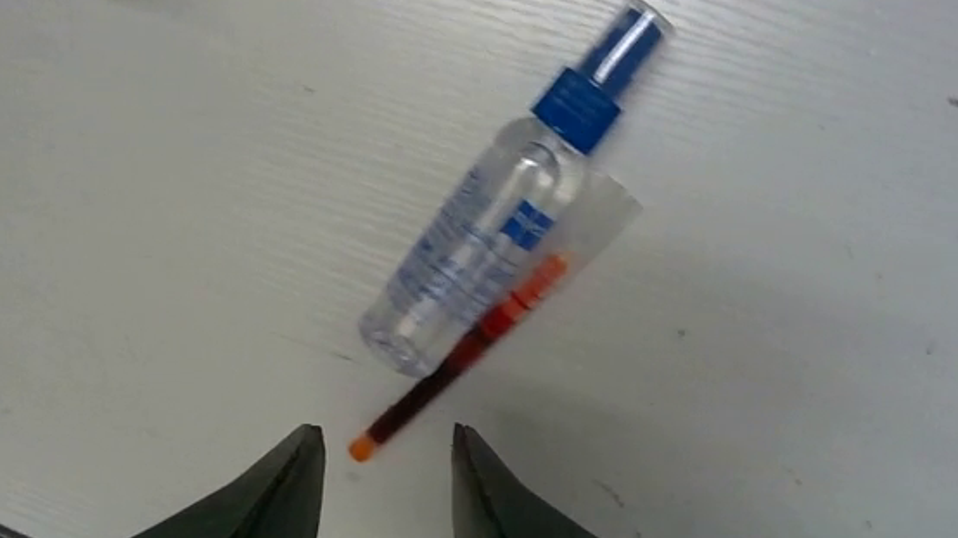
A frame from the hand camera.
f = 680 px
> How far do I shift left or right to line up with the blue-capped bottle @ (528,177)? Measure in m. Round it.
About 0.04 m right, I think.
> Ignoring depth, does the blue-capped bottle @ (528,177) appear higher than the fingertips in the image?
Yes.
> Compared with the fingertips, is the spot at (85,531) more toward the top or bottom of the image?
The spot at (85,531) is closer to the bottom edge than the fingertips.
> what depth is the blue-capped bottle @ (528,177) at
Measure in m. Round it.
I'd estimate 0.21 m.
